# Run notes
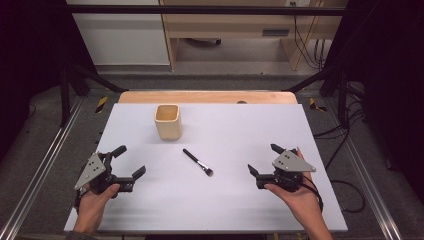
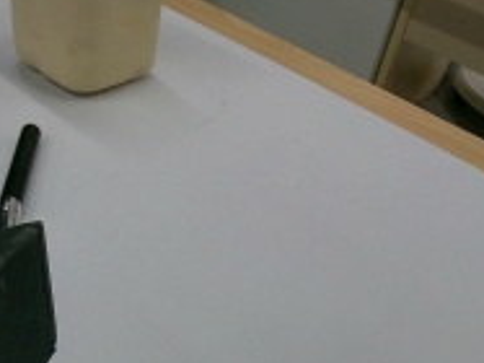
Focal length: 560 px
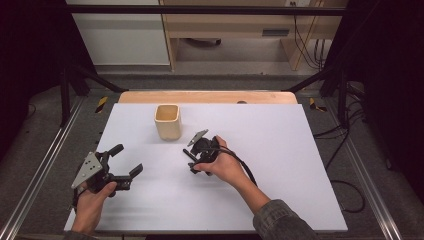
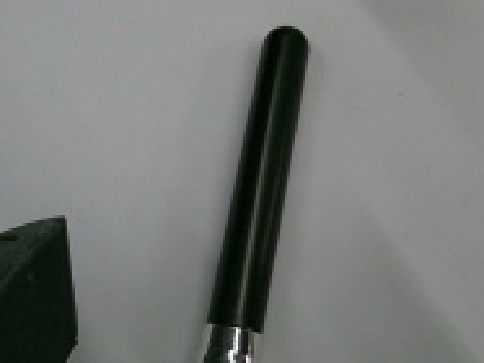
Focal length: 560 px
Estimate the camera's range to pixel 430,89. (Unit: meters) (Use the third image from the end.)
2.028
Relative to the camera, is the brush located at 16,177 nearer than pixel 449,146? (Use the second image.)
yes
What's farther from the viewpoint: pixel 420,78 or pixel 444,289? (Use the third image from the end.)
pixel 420,78
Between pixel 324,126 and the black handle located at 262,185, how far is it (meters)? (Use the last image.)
0.027
